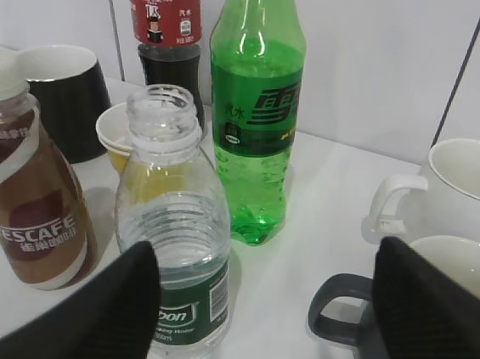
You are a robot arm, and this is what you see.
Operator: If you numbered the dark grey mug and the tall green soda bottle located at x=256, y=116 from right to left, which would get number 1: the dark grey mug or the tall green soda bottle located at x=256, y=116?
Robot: the dark grey mug
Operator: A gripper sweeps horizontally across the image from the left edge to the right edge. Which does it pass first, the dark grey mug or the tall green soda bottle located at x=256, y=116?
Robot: the tall green soda bottle
